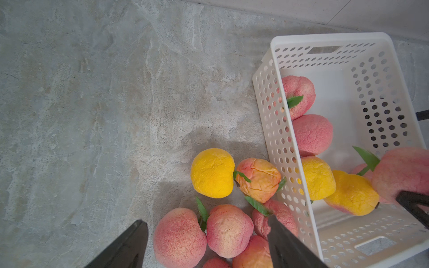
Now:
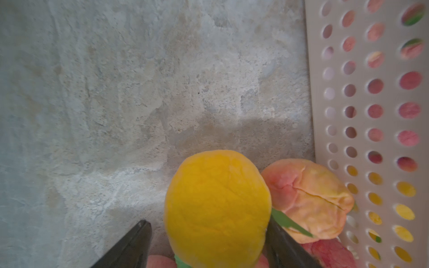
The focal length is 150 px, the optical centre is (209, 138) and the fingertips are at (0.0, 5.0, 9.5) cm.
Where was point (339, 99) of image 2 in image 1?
[271, 128]
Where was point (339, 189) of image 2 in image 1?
[271, 167]
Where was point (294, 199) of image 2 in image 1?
[251, 173]
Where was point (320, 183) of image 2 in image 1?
[262, 165]
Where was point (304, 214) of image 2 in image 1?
[257, 179]
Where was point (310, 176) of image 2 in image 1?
[257, 162]
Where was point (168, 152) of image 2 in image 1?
[192, 154]
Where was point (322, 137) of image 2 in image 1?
[269, 149]
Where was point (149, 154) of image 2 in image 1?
[183, 154]
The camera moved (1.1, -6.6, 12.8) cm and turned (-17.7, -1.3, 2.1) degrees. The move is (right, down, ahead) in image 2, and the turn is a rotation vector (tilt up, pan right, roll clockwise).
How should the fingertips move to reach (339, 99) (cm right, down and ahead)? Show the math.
Same point in image 1: (271, 128)
Lens distortion: small
Without the rotation = (271, 128) rotated by (17.7, 1.3, -2.1) degrees = (279, 76)
Parallax in x = 279 - 339 = -60 px
Pixels from centre = 279 - 209 = 70 px
Depth = (focal length * move right - pixels from centre * move ahead) / parallax = (150 * 1.1 - 70 * 12.8) / (-60) = (165 - 896) / (-60) = -731 / (-60) = 12.2 cm
Right of the camera: about 10.6 cm
Down from the camera: about -3.0 cm
From the fingertips = (right, down, depth) - fingertips = (10.6, -3.0, 12.2) - (0.0, 5.0, 9.5) = (10.6, -8.0, 2.7) cm
Would the fingertips close on that exact spot? no
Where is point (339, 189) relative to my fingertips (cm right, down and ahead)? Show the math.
Same point in image 1: (271, 167)
Lens distortion: small
Without the rotation = (271, 167) rotated by (17.7, 1.3, -2.1) degrees = (275, 118)
Parallax in y = 118 - 189 = -71 px
Pixels from centre = 118 - 138 = -20 px
Depth = (focal length * move down - pixels from centre * move ahead) / parallax = (150 * (-6.6) - (-20) * 12.8) / (-71) = (-990 - (-256)) / (-71) = -734 / (-71) = 10.3 cm
Right of the camera: about 9.0 cm
Down from the camera: about 3.2 cm
From the fingertips = (right, down, depth) - fingertips = (9.0, 3.2, 10.3) - (0.0, 5.0, 9.5) = (9.0, -1.8, 0.8) cm
Would the fingertips close on that exact spot? no
